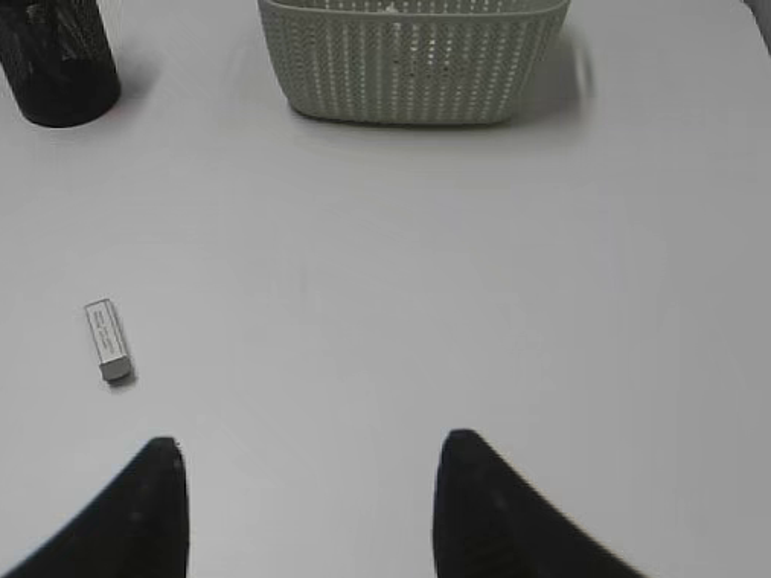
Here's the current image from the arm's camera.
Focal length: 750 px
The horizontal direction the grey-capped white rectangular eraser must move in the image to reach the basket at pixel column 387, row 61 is right.
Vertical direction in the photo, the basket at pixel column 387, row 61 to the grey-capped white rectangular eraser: down.
